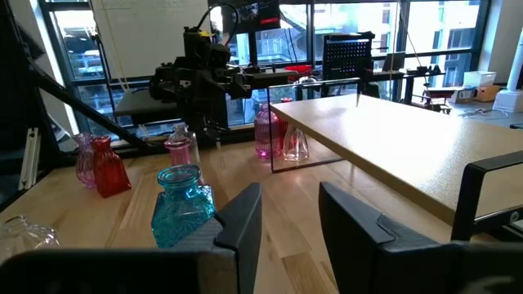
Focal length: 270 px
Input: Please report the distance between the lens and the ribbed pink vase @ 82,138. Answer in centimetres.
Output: 52 cm.
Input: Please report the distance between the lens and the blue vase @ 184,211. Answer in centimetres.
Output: 27 cm.
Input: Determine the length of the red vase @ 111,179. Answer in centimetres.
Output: 11 cm.
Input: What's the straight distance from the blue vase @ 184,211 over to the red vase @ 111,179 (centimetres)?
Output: 32 cm.
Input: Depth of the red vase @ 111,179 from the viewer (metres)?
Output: 0.51 m.
